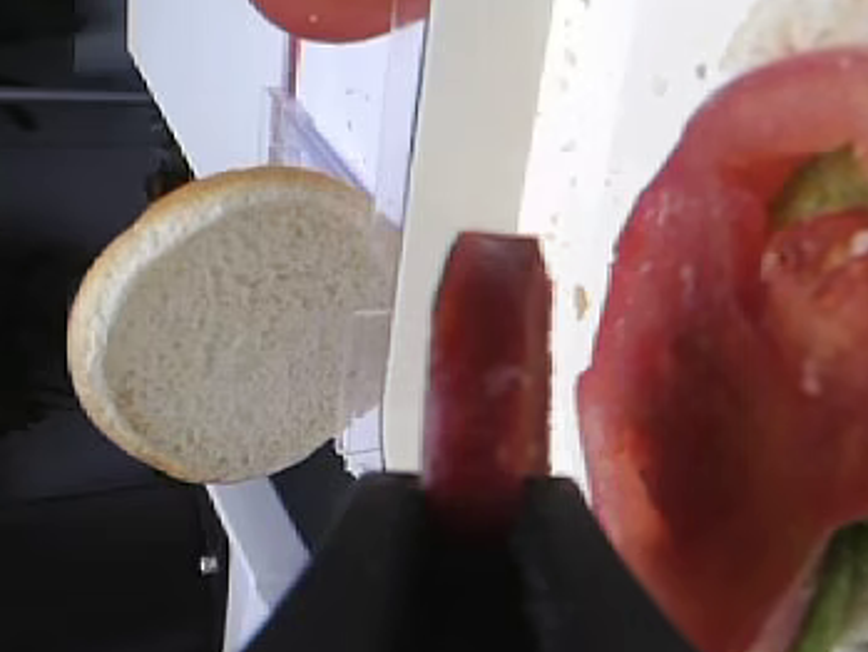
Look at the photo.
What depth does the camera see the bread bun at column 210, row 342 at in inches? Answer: 11.8 in
